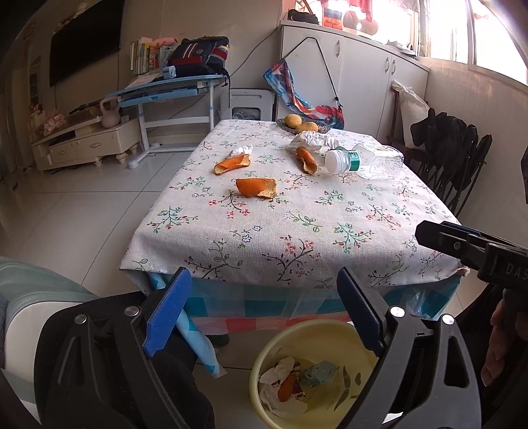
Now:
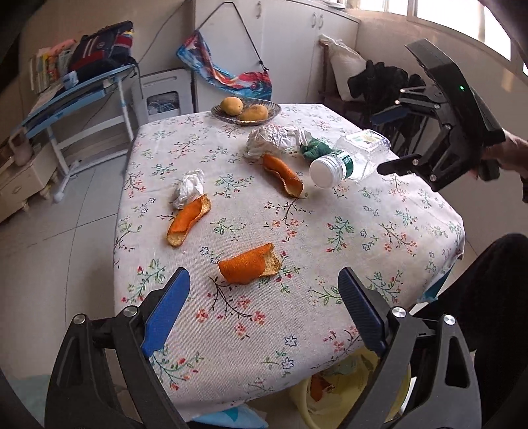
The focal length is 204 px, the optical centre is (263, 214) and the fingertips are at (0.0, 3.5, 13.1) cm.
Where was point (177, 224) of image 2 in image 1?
[223, 163]
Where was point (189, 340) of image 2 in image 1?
[197, 210]
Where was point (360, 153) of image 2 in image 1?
[368, 154]
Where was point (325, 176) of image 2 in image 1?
[332, 162]
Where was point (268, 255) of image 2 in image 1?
[270, 187]
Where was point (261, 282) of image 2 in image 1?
[259, 199]
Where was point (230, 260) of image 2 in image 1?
[244, 179]
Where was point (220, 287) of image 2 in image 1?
[232, 195]
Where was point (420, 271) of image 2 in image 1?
[395, 241]
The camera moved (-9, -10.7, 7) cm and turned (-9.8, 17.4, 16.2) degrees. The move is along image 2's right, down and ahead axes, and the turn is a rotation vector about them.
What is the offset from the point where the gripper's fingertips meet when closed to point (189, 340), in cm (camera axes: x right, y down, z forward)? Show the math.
Same point in image 1: (197, 210)
Lens distortion: too large to triangulate
Estimated depth ≈ 12.6 cm
Right of the camera ≈ -5.6 cm
Down from the camera ≈ 9.6 cm
From the fingertips = (right, down, depth) - fingertips = (-5.6, 9.6, 12.6) - (0.0, 3.5, 13.1) = (-5.6, 6.1, -0.5) cm
Between the fingers? no
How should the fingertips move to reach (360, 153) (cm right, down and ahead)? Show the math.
Same point in image 1: (368, 154)
Lens distortion: large, but it has little effect on this depth
Without the rotation = (368, 154) rotated by (9.8, -17.4, -16.2) degrees = (279, 103)
Disparity in x = 279 - 360 = -81 px
Pixels from centre = 279 - 263 = 16 px
Depth = (focal length × move right - pixels from centre × move ahead) / disparity = (204 × (-9) - 16 × 7) / (-81) = (-1836 - 112) / (-81) = -1948 / (-81) = 24.0 cm
Right of the camera ≈ 12.8 cm
Down from the camera ≈ -8.2 cm
From the fingertips = (right, down, depth) - fingertips = (12.8, -8.2, 24.0) - (0.0, 3.5, 13.1) = (12.8, -11.7, 10.9) cm
Between the fingers? no
